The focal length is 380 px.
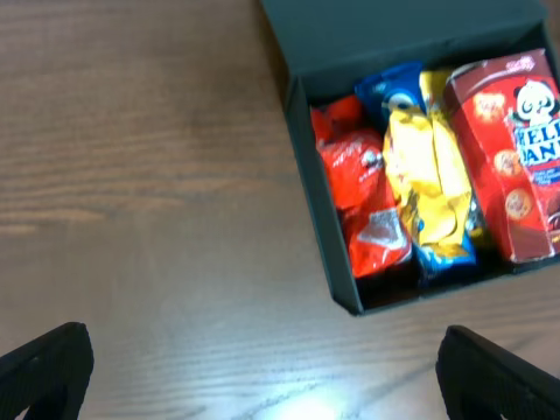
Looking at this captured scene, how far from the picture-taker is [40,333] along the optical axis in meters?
0.32

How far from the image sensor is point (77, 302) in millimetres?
326

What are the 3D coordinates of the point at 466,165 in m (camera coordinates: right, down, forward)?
(0.147, -0.036, 0.307)

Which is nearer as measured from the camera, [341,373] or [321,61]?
[321,61]

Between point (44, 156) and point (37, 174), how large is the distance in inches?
0.67

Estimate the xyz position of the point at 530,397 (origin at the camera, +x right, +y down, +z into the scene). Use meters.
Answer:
(0.042, 0.032, 0.066)

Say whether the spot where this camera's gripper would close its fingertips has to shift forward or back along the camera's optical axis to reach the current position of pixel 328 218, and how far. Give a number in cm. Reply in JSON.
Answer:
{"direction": "forward", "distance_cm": 19.6}

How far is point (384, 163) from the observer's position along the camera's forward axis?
275 mm

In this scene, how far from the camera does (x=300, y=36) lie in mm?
290

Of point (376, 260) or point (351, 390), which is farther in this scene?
point (351, 390)

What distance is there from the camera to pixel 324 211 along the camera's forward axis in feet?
0.97

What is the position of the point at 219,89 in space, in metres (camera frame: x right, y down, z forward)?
(-0.056, -0.113, 0.351)

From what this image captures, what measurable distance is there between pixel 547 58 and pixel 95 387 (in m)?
0.45

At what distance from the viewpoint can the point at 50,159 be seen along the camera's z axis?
33.4 cm

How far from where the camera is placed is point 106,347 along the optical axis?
0.33 m

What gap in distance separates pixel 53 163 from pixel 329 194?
0.826ft

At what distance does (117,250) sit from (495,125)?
1.043 ft

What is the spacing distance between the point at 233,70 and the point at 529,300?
0.35 m

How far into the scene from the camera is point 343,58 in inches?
10.98

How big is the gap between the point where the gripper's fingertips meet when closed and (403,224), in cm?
20.1

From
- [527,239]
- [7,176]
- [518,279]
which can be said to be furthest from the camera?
[518,279]

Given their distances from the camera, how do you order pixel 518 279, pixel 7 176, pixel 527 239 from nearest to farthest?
1. pixel 527 239
2. pixel 7 176
3. pixel 518 279

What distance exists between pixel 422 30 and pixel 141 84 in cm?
24.4

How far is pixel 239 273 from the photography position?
0.34 metres

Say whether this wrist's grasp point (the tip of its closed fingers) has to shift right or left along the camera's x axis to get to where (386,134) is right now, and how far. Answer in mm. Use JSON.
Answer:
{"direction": "right", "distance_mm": 79}

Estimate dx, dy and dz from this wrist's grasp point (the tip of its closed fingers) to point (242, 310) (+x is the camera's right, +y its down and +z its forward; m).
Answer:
(-0.029, 0.056, 0.242)
